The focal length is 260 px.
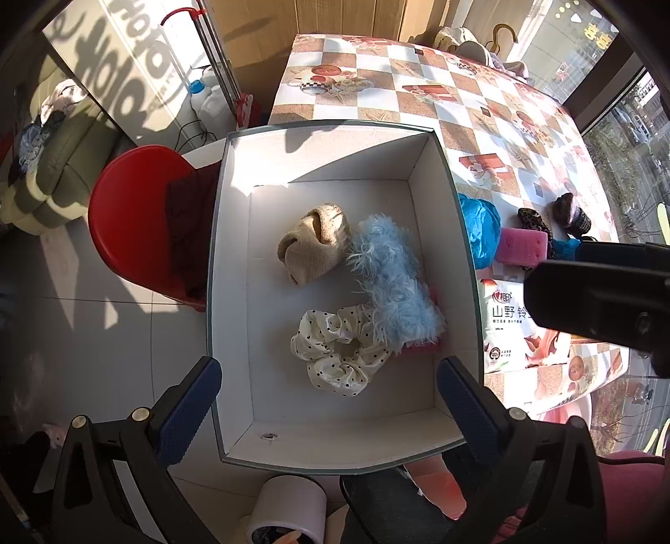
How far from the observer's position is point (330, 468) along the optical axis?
15.0 cm

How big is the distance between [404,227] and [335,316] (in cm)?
13.6

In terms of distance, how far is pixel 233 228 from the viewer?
22.7 cm

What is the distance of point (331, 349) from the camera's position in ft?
0.736

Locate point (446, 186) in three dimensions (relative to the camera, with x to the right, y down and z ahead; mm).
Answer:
(105, -88, 200)

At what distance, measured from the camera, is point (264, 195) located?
28.9cm

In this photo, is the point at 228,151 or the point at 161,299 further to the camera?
the point at 161,299

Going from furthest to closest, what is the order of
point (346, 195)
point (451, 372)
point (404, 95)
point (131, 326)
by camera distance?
point (131, 326)
point (404, 95)
point (346, 195)
point (451, 372)

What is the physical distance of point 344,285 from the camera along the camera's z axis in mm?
269

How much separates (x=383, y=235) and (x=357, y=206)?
7.9 cm

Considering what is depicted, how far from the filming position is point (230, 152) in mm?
204

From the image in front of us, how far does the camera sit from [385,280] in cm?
21.4

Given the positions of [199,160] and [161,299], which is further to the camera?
[161,299]

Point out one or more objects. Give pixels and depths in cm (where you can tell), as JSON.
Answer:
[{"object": "tape roll", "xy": [289, 511]}, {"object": "blue crumpled cloth", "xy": [480, 230], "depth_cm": 23.2}, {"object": "white dotted scrunchie", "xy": [339, 352], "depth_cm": 22.9}, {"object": "tissue pack", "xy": [503, 327], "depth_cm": 20.2}, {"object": "red stool", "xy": [126, 226], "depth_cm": 37.7}, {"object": "white open box", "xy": [235, 260], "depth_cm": 23.1}]

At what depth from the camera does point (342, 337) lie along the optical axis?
0.223 meters

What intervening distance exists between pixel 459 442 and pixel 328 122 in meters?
0.294

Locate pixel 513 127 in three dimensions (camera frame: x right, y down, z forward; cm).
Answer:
(35.5, -30.5, 32.7)

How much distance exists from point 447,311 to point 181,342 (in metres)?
0.873
